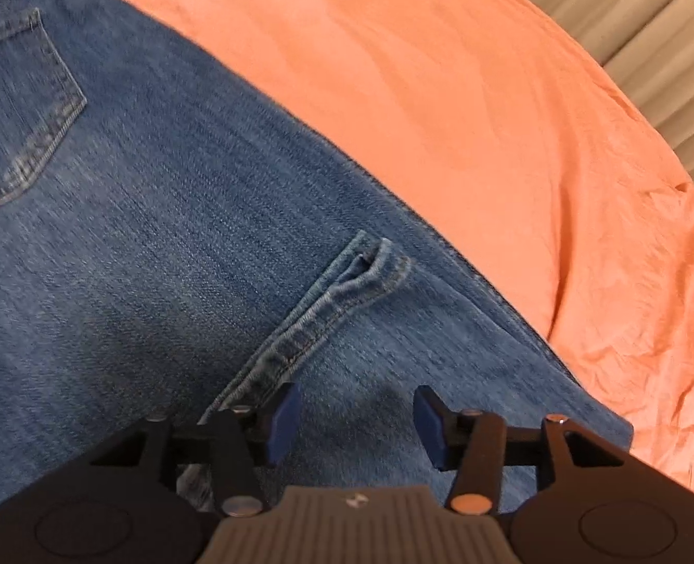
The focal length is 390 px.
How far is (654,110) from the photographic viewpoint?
0.886m

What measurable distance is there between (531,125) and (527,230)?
138mm

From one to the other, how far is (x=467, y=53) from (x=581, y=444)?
14.84 inches

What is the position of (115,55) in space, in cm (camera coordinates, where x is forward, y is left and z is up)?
(18.0, 14.7, 14.4)

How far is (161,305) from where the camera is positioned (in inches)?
5.83

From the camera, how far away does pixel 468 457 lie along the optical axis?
6.9 cm

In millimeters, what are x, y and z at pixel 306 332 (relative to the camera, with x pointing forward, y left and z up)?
(165, 17, -22)

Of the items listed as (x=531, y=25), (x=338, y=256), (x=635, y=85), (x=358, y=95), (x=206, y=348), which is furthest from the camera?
(x=635, y=85)

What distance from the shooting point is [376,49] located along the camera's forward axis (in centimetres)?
27.1

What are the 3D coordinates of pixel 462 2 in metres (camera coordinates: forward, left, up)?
(0.393, -0.145, 0.368)

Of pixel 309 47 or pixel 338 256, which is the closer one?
pixel 338 256

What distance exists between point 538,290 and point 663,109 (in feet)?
4.122

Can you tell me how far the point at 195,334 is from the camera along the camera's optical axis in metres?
0.150

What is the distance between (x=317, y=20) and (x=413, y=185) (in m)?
0.172

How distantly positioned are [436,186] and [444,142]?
45 millimetres

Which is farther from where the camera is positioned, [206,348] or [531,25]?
[531,25]

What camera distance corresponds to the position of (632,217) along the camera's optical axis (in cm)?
33.2

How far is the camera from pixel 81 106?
0.161 metres

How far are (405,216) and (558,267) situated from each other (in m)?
0.129

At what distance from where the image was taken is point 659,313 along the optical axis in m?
0.284

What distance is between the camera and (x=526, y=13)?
476mm

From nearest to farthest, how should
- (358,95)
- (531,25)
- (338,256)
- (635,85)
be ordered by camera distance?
(338,256), (358,95), (531,25), (635,85)
